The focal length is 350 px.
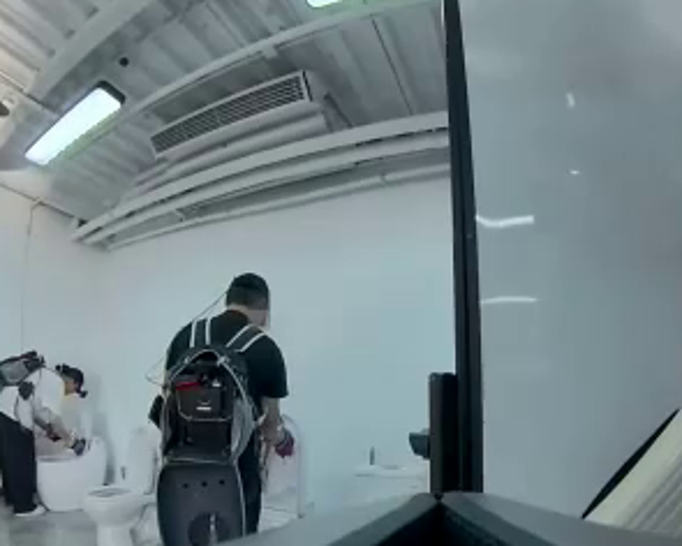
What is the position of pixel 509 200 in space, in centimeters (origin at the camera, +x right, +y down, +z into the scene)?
(13.9, -6.5, 26.9)

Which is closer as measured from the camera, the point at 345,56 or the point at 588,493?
the point at 588,493

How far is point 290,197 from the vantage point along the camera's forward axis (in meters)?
2.22

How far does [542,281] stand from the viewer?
0.24 meters

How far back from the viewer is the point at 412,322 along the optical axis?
174.8 centimetres

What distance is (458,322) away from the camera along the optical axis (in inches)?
10.05

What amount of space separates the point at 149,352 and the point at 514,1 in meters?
2.85

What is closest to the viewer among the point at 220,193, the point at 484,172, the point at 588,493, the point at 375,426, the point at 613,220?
the point at 588,493

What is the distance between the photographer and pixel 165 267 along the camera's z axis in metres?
2.63

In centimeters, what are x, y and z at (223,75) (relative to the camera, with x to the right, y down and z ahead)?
(-66.7, -107.0, 182.2)

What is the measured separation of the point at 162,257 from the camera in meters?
2.67

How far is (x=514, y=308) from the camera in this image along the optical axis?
0.806 feet

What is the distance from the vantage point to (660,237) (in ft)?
0.68

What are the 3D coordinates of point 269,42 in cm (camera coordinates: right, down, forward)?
(-35.1, -102.0, 146.4)

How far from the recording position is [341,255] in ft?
6.63

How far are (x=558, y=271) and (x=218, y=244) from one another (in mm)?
2441

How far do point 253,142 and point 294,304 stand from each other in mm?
954

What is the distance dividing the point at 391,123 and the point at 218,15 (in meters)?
1.00

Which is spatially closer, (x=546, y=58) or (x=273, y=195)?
(x=546, y=58)

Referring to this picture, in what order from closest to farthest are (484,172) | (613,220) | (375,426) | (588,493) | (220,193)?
(588,493) → (613,220) → (484,172) → (375,426) → (220,193)

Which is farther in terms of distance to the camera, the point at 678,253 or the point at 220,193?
the point at 220,193

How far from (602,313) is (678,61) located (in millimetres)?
288

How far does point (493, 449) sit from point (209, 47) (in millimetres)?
2096
